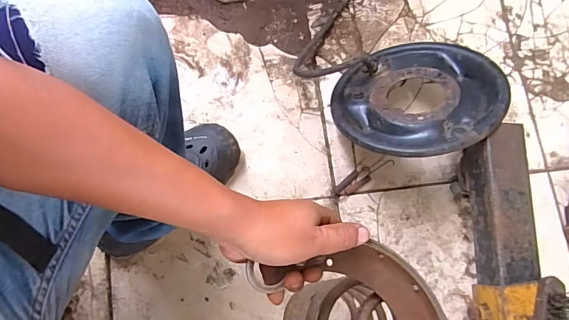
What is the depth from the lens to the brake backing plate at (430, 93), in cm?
67.4
